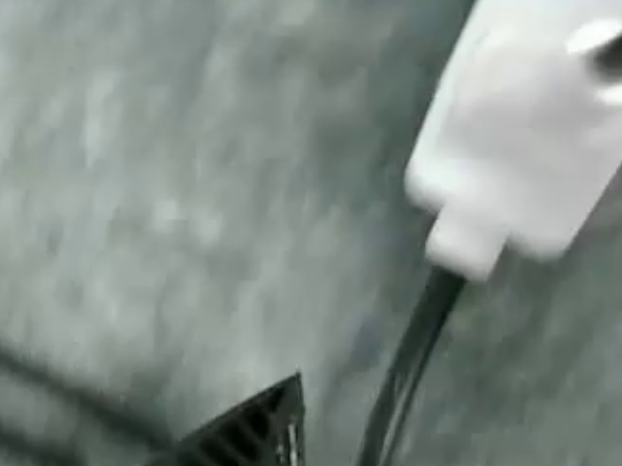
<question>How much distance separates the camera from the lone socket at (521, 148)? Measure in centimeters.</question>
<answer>Approximately 12.7 centimeters.</answer>
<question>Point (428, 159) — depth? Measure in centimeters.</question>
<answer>Approximately 13.4 centimeters.</answer>
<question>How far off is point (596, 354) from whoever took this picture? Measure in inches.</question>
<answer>About 6.0 inches.</answer>
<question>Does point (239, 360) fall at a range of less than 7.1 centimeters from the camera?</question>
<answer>no</answer>
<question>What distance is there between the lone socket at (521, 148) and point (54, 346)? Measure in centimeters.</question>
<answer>~9.5 centimeters</answer>
